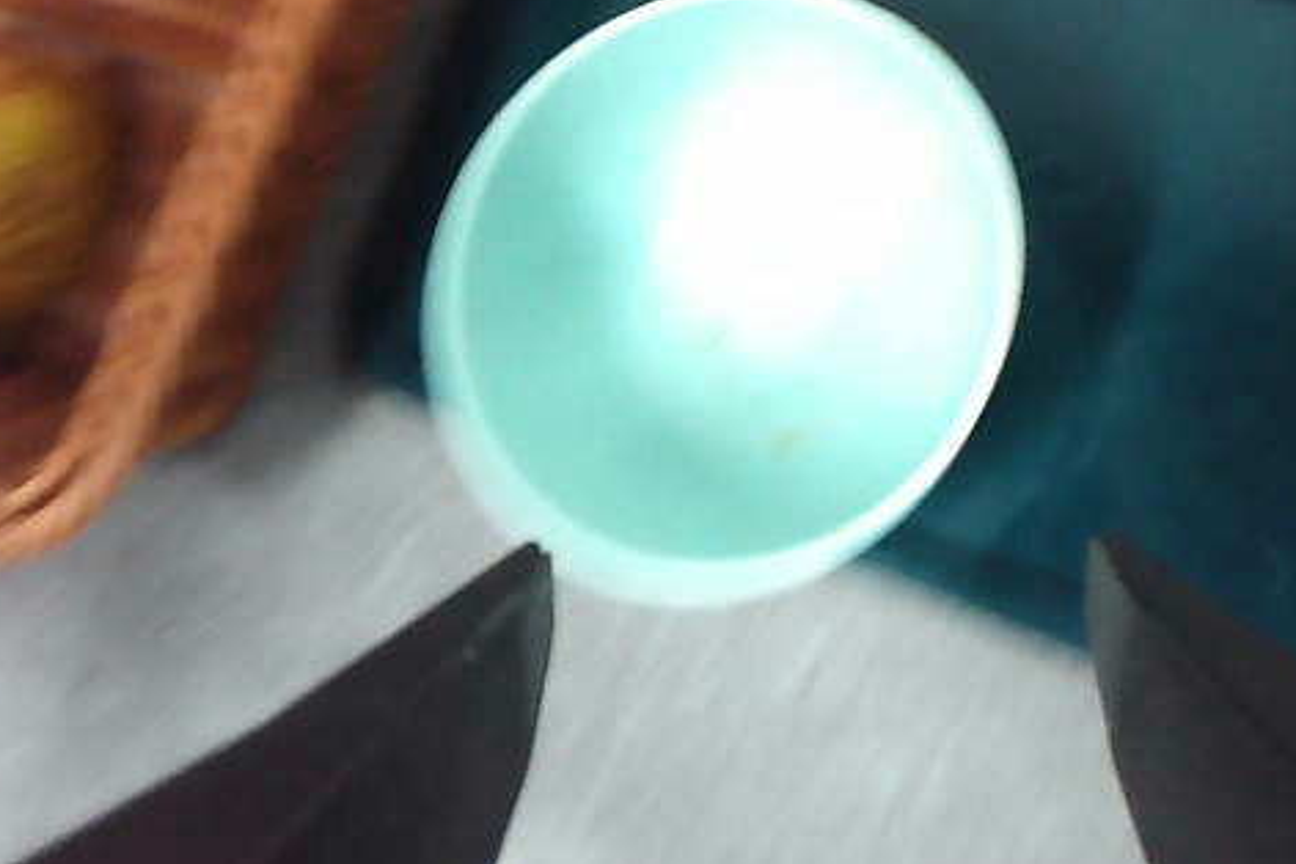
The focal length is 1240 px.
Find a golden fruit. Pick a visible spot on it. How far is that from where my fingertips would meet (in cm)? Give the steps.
Where the fingertips would meet: pixel (824, 580), depth ~ 12.3 cm
Golden fruit: pixel (9, 177), depth ~ 30.9 cm
Forward = object depth - fingertip depth = 30.9 - 12.3 = 18.6 cm
Right of the fingertips ~ -20.0 cm
Down from the fingertips ~ -5.6 cm
Total distance = sqrt(forward**2 + right**2 + down**2) = sqrt(18.6**2 + (-20.0)**2 + (-5.6)**2) = 27.9 cm
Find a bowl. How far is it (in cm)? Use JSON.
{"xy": [725, 290], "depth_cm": 30.4}
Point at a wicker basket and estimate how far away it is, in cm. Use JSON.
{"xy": [273, 177], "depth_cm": 30.4}
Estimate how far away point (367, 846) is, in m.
0.083
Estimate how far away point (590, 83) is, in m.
0.273
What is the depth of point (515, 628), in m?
0.109
